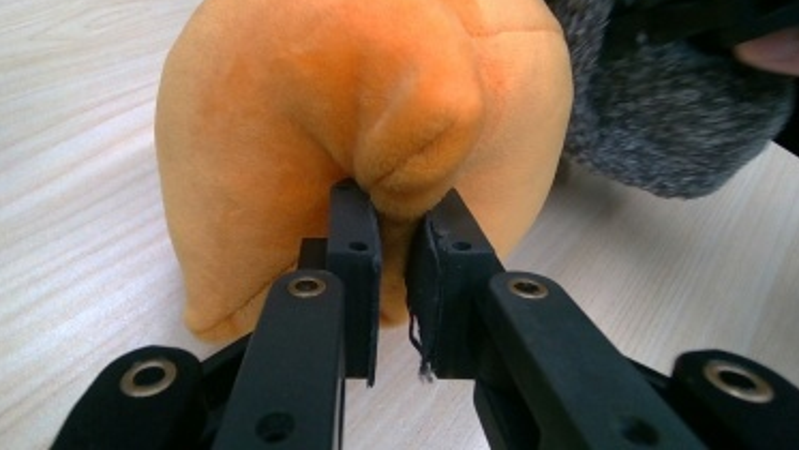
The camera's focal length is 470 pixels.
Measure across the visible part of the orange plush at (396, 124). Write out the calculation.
Real span: about 10.1 cm
Edge pixels: (157, 149), (568, 107)
Apparent span = sqrt((568 - 157)^2 + (149 - 107)^2) = 413 px
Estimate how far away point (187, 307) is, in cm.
15.3
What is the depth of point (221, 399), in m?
0.066
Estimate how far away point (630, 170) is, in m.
0.184
